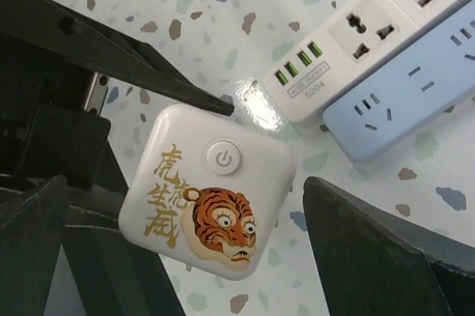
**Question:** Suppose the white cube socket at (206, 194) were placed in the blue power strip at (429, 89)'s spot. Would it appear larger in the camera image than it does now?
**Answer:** no

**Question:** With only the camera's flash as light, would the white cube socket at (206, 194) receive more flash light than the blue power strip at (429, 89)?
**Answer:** yes

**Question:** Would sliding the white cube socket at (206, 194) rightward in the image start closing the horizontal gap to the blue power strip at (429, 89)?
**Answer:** yes

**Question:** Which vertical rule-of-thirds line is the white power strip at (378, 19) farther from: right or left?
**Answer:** left

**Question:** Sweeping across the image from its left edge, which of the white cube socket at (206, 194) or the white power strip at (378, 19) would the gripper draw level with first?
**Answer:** the white cube socket

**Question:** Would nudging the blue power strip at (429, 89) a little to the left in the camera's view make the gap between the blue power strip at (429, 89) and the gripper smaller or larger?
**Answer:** smaller

